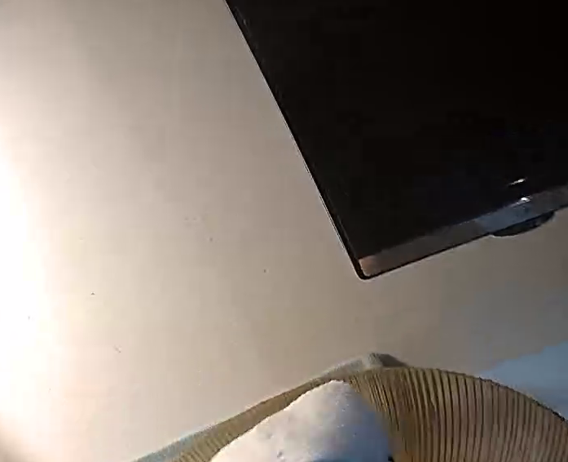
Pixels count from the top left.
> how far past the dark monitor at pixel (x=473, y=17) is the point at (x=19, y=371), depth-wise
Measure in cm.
With the dark monitor at pixel (x=473, y=17) set to zero depth, the point at (x=19, y=371) sits at 20.0 centimetres.
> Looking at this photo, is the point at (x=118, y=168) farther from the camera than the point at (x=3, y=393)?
Nope
